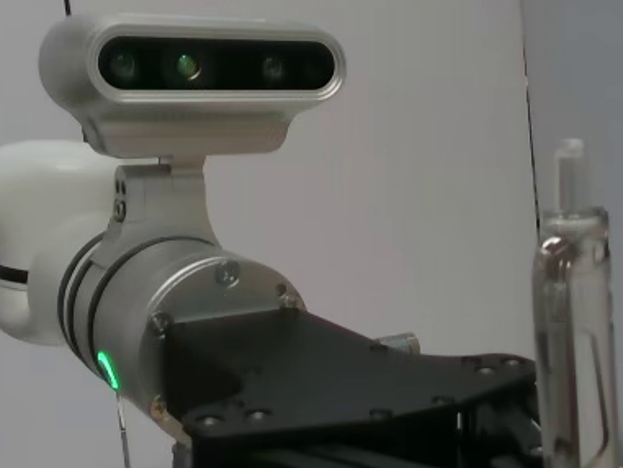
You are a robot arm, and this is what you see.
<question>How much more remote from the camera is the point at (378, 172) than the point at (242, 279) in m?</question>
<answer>0.582 m</answer>
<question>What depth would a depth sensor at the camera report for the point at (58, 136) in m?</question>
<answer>0.789 m</answer>
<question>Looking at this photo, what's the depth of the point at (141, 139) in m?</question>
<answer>0.300 m</answer>
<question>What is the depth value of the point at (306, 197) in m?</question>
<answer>0.852 m</answer>
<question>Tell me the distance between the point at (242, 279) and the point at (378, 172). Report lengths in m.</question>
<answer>0.591 m</answer>
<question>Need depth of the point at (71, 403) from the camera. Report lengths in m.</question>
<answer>0.826 m</answer>
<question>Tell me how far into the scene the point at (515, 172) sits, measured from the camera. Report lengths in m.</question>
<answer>0.903 m</answer>
